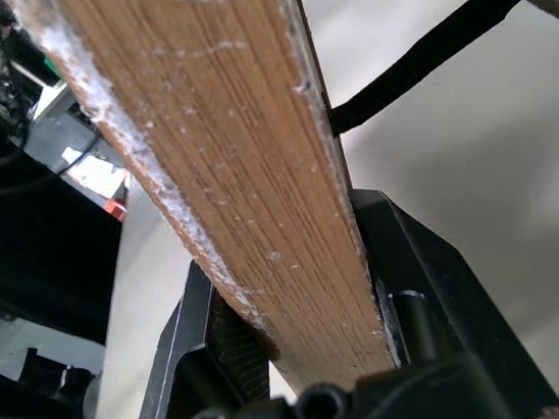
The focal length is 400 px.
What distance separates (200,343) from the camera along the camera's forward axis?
0.063 meters

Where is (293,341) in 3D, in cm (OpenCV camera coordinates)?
(0.2, 2.4, 7.3)

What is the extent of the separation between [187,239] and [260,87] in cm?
2.5

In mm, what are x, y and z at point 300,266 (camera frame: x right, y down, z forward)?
(3, 9, 61)

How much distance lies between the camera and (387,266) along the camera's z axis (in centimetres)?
6.5

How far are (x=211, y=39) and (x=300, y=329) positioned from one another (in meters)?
0.049

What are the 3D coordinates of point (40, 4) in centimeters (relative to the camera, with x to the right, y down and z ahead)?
(-3.1, -2.6, 4.9)

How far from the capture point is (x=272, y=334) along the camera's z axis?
72 mm

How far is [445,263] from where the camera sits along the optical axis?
65 mm

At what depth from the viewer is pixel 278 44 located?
0.052m

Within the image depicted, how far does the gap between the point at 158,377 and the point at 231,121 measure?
0.139 ft

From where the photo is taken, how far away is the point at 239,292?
64 millimetres

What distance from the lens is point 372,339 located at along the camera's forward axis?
0.242 ft

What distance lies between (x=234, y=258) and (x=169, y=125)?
2.2 centimetres

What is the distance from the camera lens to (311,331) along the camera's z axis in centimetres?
7.1

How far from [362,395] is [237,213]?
0.031m

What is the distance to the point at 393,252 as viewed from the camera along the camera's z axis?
6.7 cm

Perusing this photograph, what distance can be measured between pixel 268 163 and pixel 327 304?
26mm
